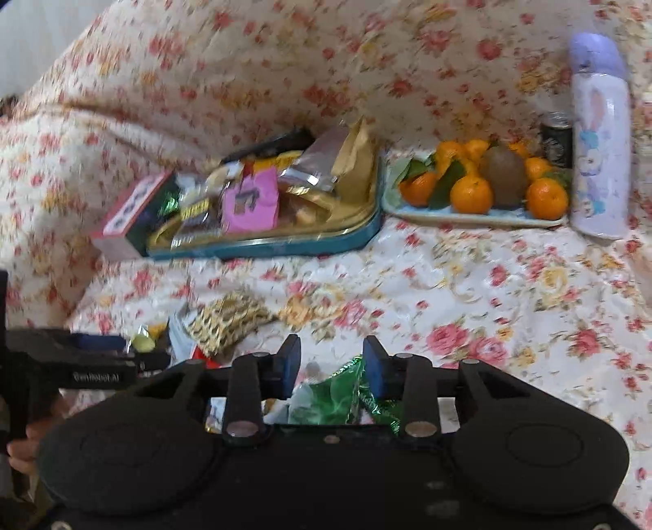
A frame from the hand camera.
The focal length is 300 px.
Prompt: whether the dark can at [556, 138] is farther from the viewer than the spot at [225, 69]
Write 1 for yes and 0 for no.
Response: 0

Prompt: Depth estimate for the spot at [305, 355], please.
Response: 20.9cm

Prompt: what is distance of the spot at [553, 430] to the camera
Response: 4.5cm

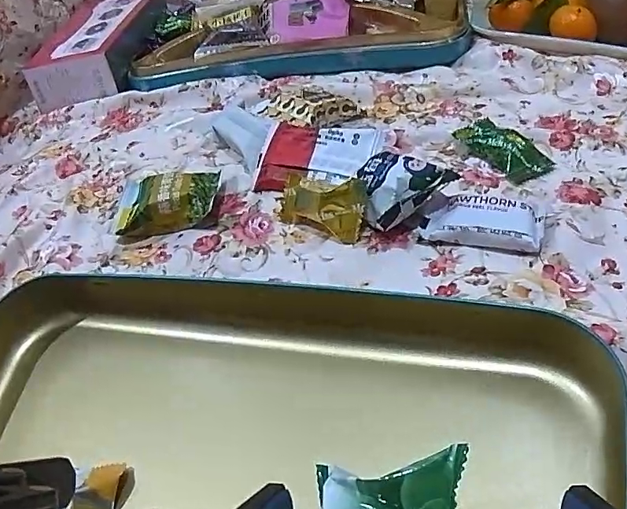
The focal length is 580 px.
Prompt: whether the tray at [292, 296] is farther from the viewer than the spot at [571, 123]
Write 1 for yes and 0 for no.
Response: 0

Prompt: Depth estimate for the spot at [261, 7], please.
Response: 49.1cm

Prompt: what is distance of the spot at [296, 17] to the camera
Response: 47.2cm

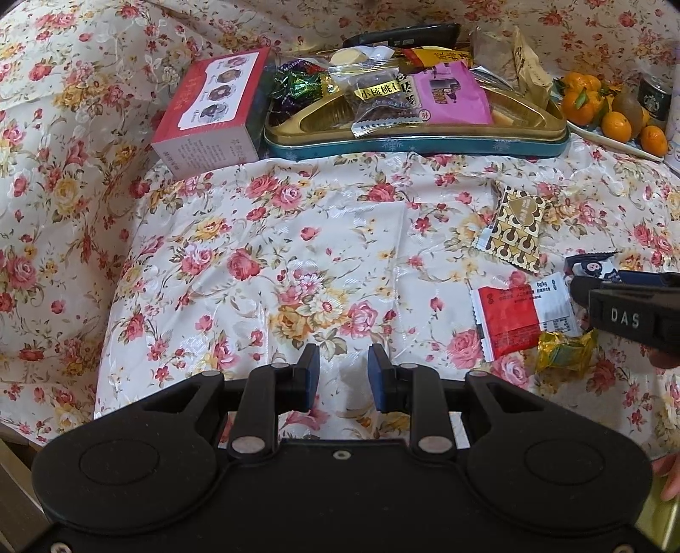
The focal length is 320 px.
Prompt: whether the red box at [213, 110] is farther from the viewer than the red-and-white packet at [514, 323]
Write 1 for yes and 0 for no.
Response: 1

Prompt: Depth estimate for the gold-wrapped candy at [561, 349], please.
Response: 15.3cm

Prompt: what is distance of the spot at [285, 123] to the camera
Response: 25.2cm

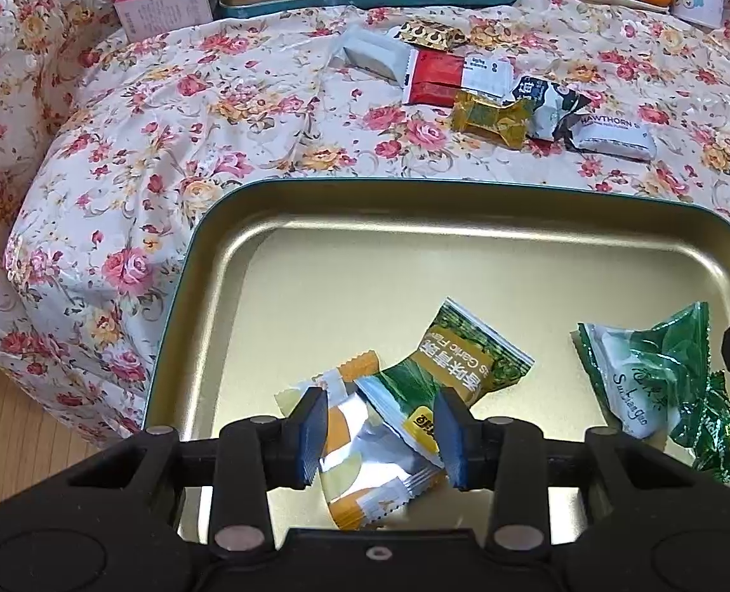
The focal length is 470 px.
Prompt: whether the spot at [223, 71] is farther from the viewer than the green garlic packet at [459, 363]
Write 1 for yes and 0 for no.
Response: 1

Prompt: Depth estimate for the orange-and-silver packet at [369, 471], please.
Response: 18.7cm

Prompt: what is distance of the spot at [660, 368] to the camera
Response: 17.9cm

